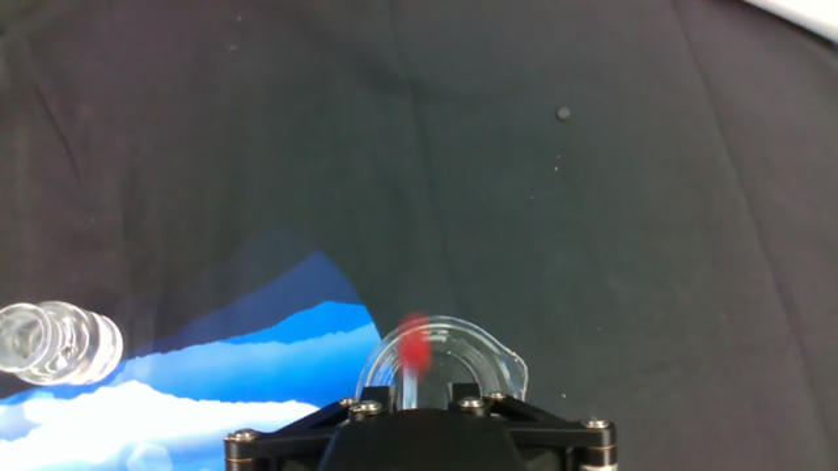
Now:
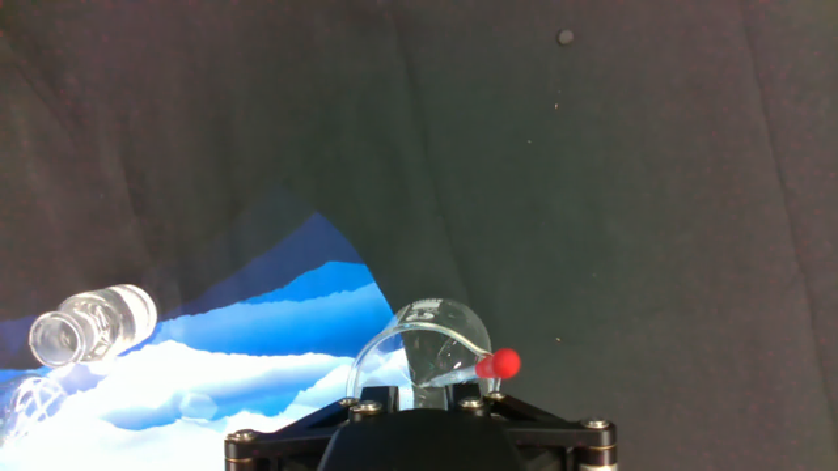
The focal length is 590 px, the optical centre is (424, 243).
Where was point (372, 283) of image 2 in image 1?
[369, 324]
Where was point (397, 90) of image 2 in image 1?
[408, 144]
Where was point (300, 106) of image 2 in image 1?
[314, 151]
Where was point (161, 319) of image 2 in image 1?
[126, 357]
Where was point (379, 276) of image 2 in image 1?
[377, 317]
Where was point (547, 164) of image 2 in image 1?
[548, 218]
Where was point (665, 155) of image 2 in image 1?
[657, 217]
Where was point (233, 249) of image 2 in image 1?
[223, 283]
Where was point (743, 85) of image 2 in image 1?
[719, 162]
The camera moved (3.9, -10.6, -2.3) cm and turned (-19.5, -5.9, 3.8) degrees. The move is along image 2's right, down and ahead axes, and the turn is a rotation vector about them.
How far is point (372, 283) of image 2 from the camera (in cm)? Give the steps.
Same point in image 1: (369, 324)
Lens distortion: small
With the camera's turn undone = (369, 324) rotated by (19.5, 5.9, -3.8) degrees = (429, 123)
Disparity in y = 123 - 283 = -160 px
Pixels from centre = 123 - 243 = -120 px
Depth = (focal length · move down - pixels from centre · move ahead) / disparity = (590 · (-10.6) - (-120) · (-2.3)) / (-160) = (-6254 - 276) / (-160) = -6530 / (-160) = 40.8 cm
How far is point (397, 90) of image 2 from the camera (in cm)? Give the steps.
Same point in image 1: (408, 144)
Lens distortion: small
With the camera's turn undone = (408, 144) rotated by (19.5, 5.9, -3.8) degrees = (457, -86)
Disparity in y = -86 - 90 = -176 px
Pixels from centre = -86 - 243 = -329 px
Depth = (focal length · move down - pixels from centre · move ahead) / disparity = (590 · (-10.6) - (-329) · (-2.3)) / (-176) = (-6254 - 756.7) / (-176) = -7010.7 / (-176) = 39.8 cm
